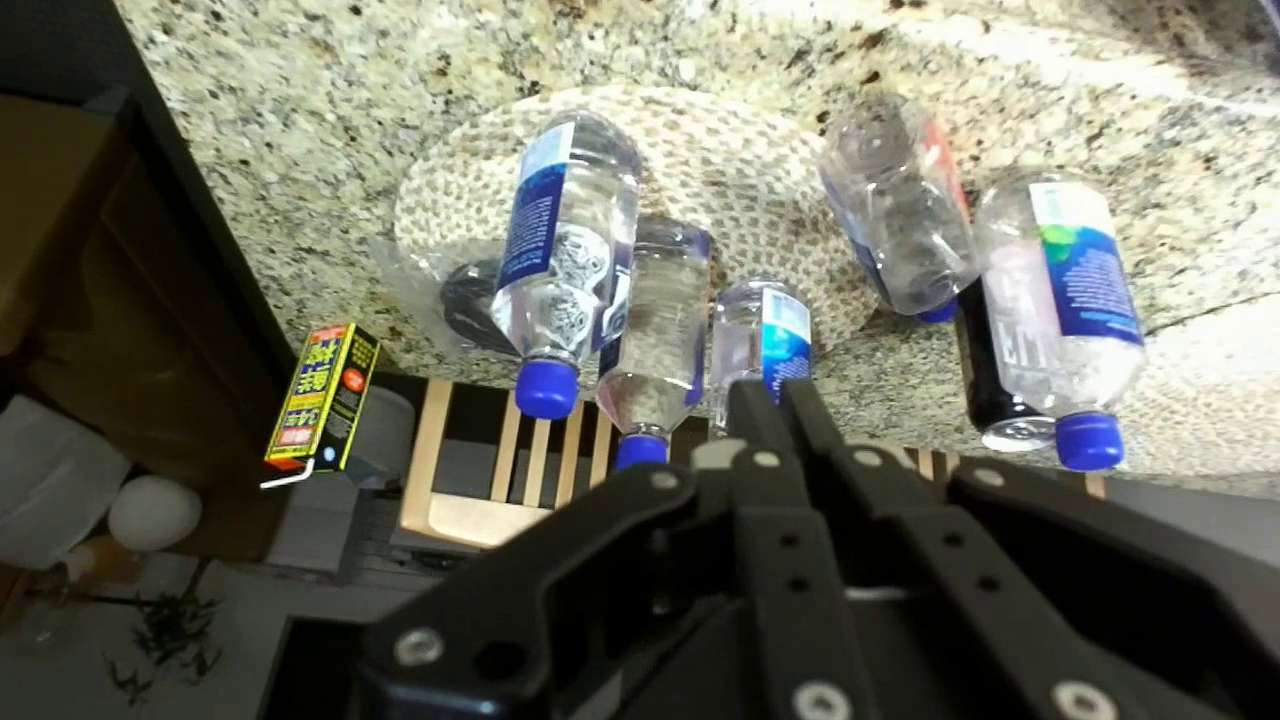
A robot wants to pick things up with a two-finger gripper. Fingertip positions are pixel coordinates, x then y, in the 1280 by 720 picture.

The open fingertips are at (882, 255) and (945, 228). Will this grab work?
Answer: No

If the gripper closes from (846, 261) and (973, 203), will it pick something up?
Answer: Yes

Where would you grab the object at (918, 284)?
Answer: [[842, 258], [976, 205]]

